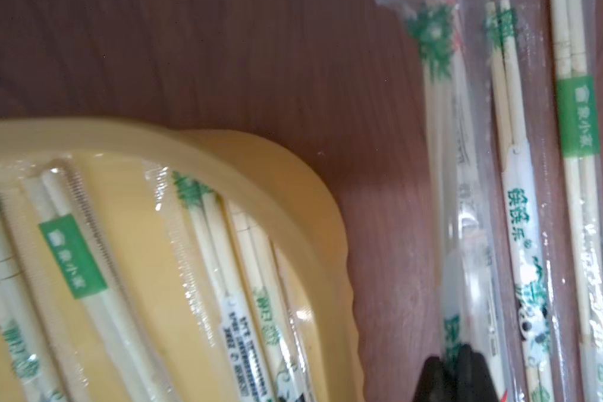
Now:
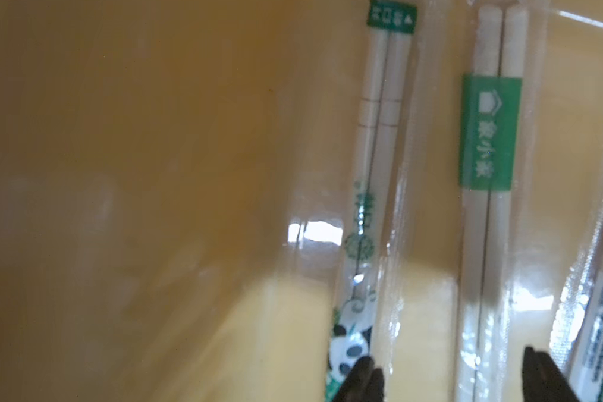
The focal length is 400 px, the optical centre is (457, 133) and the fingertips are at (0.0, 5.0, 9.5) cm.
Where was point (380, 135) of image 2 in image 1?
[4, 287]
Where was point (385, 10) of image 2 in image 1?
out of view
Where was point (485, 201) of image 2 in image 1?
[97, 302]
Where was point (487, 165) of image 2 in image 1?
[78, 278]
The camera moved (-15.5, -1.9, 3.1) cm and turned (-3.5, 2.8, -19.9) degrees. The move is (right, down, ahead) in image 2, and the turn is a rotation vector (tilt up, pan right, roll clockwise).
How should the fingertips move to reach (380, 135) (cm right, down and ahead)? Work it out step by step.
In image 1: (4, 287)
Lens distortion: small
With the camera's turn undone = (4, 287) rotated by (3.5, -2.8, 19.9) degrees = (-62, 95)
Shift in x = -62 - 380 = -442 px
Pixels from centre = -62 - 457 = -519 px
Depth = (focal length × move right - pixels from centre × move ahead) / shift = (400 × (-15.5) - (-519) × 3.1) / (-442) = (-6200 - (-1608.9)) / (-442) = -4591.1 / (-442) = 10.4 cm
Right of the camera = (x - centre x) × depth / focal length = (380 - 457) × 10.4 / 400 = -2.0 cm
Down from the camera = (y - centre y) × depth / focal length = (135 - 133) × 10.4 / 400 = 0.1 cm
From the fingertips = (right, down, depth) - fingertips = (-2.0, 0.1, 10.4) - (0.0, 5.0, 9.5) = (-2.0, -4.9, 0.9) cm
If I closed now, would that point be between the fingertips? no
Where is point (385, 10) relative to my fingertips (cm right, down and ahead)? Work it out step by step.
In image 1: out of view, so can't triangulate
Estimated depth ≈ 9.5 cm
Right of the camera = (x - centre x) × depth / focal length = (385 - 457) × 9.5 / 400 = -1.7 cm
Down from the camera = (y - centre y) × depth / focal length = (10 - 133) × 9.5 / 400 = -2.9 cm
From the fingertips = (right, down, depth) - fingertips = (-1.7, -2.9, 9.5) - (0.0, 5.0, 9.5) = (-1.7, -7.9, 0.0) cm
If I closed now, would that point be between the fingertips? no
